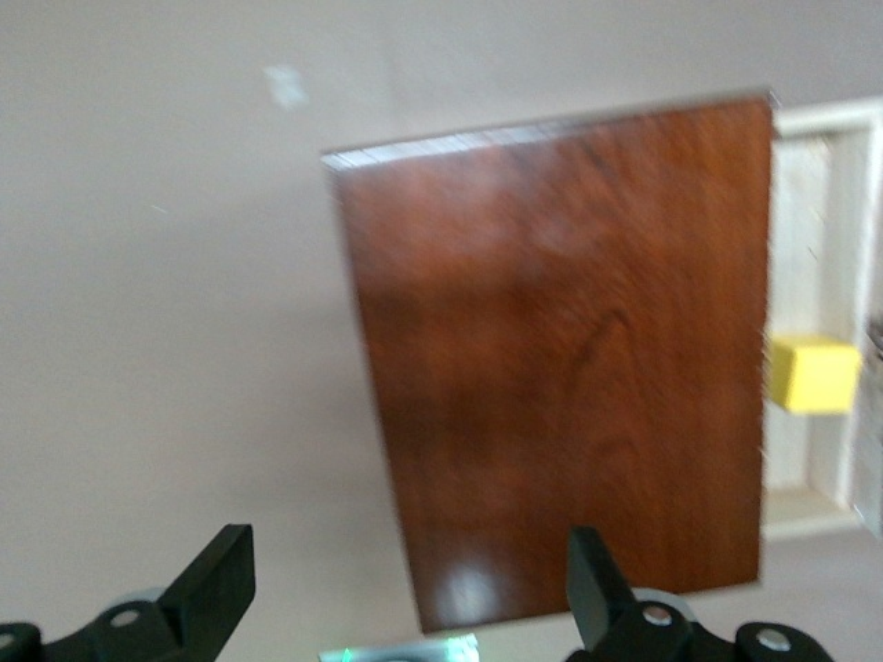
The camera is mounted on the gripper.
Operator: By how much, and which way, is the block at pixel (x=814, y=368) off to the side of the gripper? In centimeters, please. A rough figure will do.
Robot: Right: 28 cm
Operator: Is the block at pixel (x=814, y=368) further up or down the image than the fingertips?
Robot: Up
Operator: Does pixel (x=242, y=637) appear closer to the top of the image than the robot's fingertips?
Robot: No
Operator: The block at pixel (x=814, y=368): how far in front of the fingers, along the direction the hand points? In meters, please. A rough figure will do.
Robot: About 0.23 m
